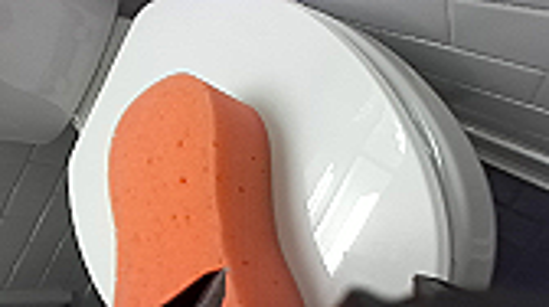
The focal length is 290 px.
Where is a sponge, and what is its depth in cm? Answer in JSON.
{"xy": [187, 204], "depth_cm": 17.0}
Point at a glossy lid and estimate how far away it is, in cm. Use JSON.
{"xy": [344, 122], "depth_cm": 19.3}
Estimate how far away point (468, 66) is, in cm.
29.8
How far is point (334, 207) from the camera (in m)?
0.186
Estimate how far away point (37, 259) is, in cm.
78.3
